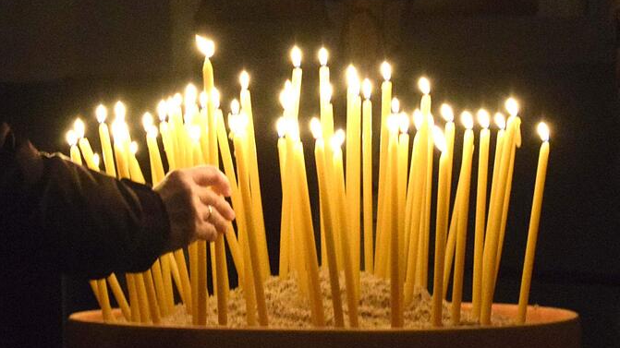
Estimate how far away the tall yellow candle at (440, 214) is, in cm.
221.4
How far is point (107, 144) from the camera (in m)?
2.342
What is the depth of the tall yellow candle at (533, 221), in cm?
225.8
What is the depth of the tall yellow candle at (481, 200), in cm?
227.5
